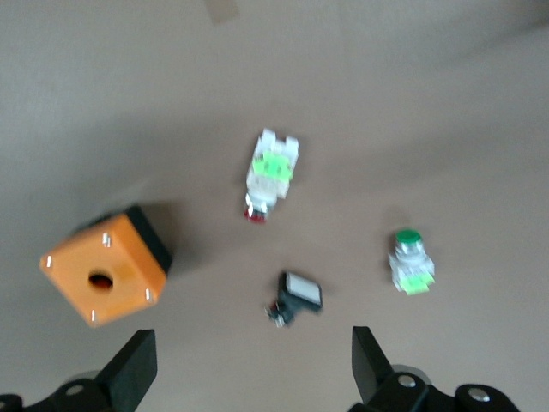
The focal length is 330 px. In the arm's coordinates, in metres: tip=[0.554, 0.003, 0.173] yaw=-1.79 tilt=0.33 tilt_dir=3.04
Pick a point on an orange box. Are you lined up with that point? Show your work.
Orange box: at (109, 268)
Spot straight below the gripper: (257, 206)
Gap right in the picture ≈ -0.128 m
Gap up in the picture ≈ -0.035 m
Picture right, in the arm's axes = (cos(yaw), sin(yaw)) = (cos(-1.79), sin(-1.79)) = (-0.217, -0.976)
Picture up, in the arm's axes = (-sin(yaw), cos(yaw)) = (0.976, -0.217)
Move = gap right × picture right + gap up × picture up = -0.128 × (-0.217, -0.976) + (-0.035) × (0.976, -0.217) = (-0.006, 0.133) m
New position = tip + move = (0.554, 0.003) + (-0.006, 0.133) = (0.548, 0.136) m
Distance to move = √((-0.006)² + 0.133²) = 0.133 m
Lined up (within 0.02 m)? 0.133 ≥ 0.02, so no
